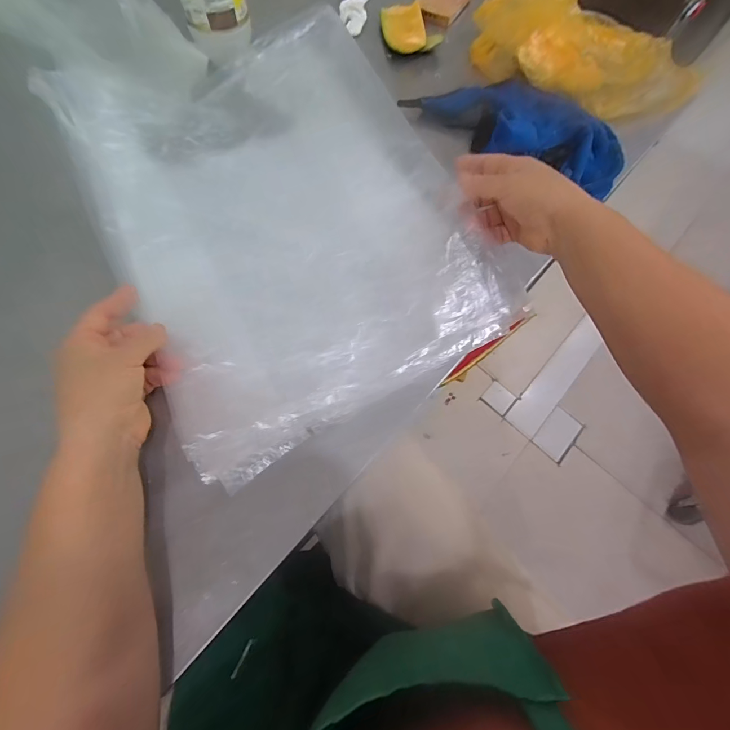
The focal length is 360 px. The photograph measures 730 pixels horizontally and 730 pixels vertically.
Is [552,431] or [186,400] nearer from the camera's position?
[186,400]

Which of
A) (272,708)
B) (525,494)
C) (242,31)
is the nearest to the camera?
(272,708)

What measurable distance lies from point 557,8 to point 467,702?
31.08 inches

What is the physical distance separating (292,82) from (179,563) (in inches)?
21.05

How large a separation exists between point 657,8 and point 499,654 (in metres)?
1.737

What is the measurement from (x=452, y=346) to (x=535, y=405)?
102.0 centimetres

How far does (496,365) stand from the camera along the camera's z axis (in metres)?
1.238

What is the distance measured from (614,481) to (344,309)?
1191 millimetres

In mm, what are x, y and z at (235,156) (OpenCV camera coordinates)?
(-158, -254, 431)

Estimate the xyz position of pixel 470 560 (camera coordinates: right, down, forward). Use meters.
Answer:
(0.100, 0.185, 0.348)

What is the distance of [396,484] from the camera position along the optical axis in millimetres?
372

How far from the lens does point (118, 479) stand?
249mm

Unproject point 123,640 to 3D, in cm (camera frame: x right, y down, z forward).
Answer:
(-15.2, 17.3, 22.9)

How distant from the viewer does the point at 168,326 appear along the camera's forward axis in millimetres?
316

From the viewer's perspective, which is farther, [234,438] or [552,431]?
[552,431]

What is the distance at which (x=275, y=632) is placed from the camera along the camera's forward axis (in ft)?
1.269

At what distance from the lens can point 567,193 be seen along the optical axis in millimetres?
310

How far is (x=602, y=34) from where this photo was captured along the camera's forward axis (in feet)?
1.661

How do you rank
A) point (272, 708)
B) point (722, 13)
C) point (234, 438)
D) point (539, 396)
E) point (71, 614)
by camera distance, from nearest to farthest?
point (71, 614) → point (234, 438) → point (272, 708) → point (539, 396) → point (722, 13)

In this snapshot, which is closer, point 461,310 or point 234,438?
point 234,438

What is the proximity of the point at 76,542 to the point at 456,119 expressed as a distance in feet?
1.956

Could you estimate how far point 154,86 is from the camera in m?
0.418

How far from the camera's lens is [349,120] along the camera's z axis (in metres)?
0.430
